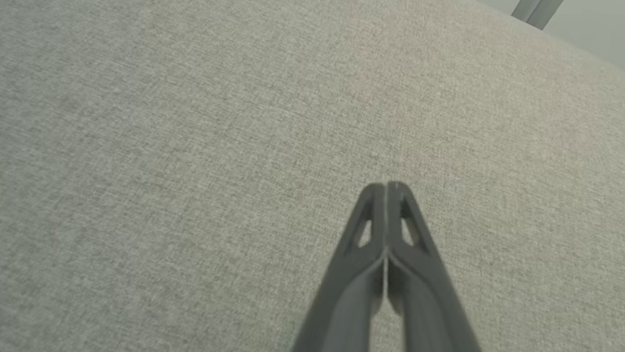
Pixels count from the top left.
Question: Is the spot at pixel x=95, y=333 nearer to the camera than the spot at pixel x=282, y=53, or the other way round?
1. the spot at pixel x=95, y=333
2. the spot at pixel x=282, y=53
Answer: 1

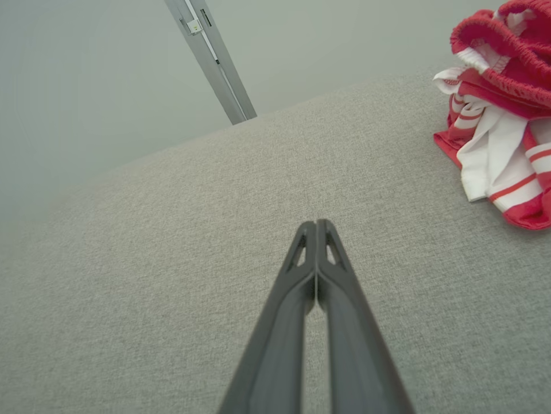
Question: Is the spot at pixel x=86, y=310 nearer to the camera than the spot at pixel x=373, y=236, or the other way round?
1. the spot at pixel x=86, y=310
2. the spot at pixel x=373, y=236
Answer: 2

